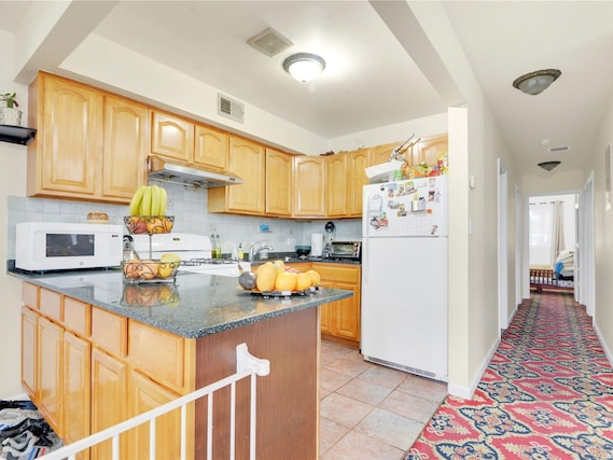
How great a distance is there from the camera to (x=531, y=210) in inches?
339

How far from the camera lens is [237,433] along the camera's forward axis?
1045mm

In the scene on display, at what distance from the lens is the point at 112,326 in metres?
1.20

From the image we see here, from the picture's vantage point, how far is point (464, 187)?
7.78ft

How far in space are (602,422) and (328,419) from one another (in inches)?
63.6

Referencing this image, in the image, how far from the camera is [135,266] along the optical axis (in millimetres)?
1523

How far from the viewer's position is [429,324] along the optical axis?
8.55 ft

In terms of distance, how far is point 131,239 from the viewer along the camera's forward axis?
8.55 feet

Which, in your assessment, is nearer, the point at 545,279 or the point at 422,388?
the point at 422,388

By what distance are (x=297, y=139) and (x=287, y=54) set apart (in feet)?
5.01

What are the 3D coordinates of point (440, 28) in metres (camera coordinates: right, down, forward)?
(0.72, -1.08, 1.83)

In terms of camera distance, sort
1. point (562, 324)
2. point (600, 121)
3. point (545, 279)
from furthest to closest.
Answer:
point (545, 279) → point (562, 324) → point (600, 121)

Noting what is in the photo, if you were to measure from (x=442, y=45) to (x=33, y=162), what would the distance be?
101 inches

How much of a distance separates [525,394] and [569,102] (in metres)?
2.56

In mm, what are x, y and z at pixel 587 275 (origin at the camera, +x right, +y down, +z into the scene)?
(4229, 681, 5194)

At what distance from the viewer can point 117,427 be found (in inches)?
26.2

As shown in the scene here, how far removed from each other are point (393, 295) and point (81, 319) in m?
2.21

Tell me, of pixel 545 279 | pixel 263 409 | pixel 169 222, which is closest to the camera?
pixel 263 409

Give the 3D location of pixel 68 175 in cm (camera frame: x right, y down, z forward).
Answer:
(-157, -36, 216)

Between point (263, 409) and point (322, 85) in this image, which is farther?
point (322, 85)

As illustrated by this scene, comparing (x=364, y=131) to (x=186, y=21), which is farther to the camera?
(x=364, y=131)

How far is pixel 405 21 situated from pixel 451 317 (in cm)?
190

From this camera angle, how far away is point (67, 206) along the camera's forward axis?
240cm
